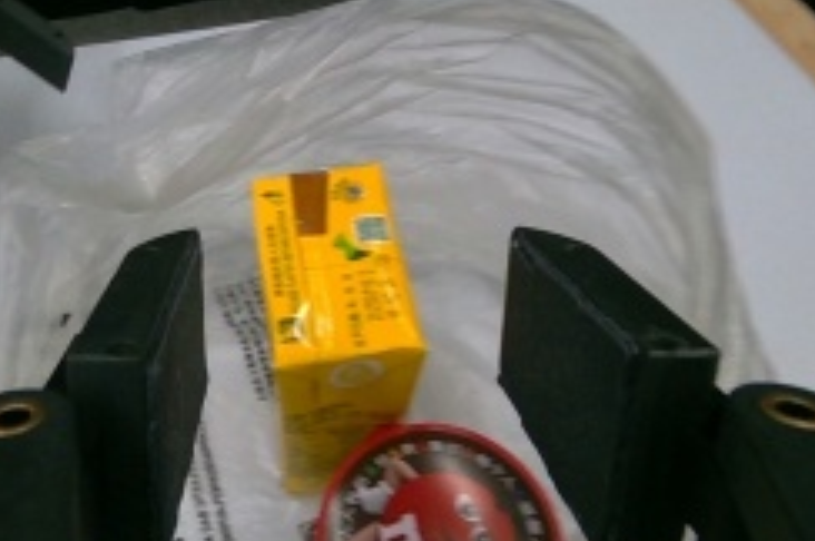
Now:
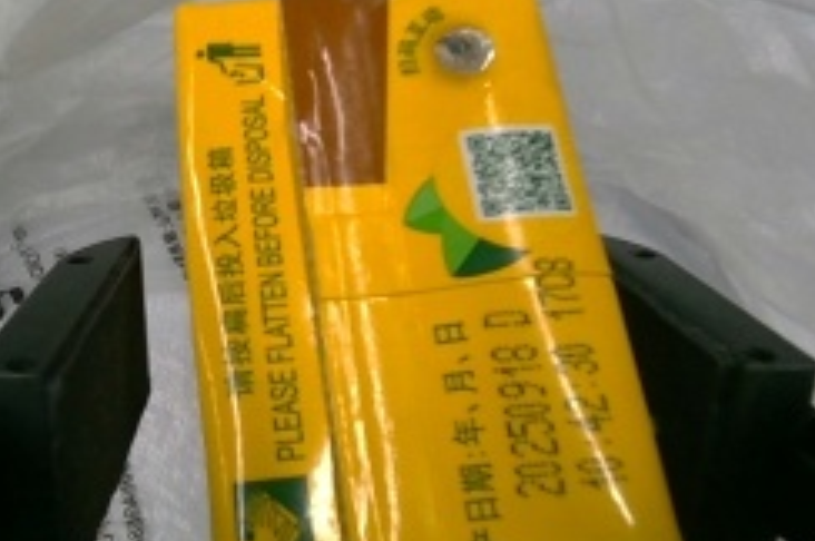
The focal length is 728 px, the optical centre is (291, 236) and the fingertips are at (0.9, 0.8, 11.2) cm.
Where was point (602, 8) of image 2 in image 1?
[442, 173]
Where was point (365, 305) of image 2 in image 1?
[319, 270]
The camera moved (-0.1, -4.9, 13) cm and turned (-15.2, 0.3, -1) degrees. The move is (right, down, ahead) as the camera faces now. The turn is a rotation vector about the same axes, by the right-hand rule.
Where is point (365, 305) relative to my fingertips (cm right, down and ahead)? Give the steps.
In image 1: (319, 270)
Lens distortion: small
With the camera's turn undone = (319, 270) rotated by (15.2, -0.3, 1) degrees = (317, 75)
Shift in y = 75 - 305 = -230 px
Pixels from centre = 75 - 236 = -161 px
Depth = (focal length * move down - pixels from centre * move ahead) / shift = (728 * (-4.9) - (-161) * 13) / (-230) = (-3567.2 - (-2093)) / (-230) = -1474.2 / (-230) = 6.4 cm
Right of the camera = (x - centre x) * depth / focal length = (365 - 291) * 6.4 / 728 = 0.7 cm
Down from the camera = (y - centre y) * depth / focal length = (305 - 236) * 6.4 / 728 = 0.6 cm
Offset = (right, down, depth) - fingertips = (0.7, 0.6, 6.4) - (0.9, 0.8, 11.2) = (-0.2, -0.2, -4.8) cm
Between the fingers? maybe
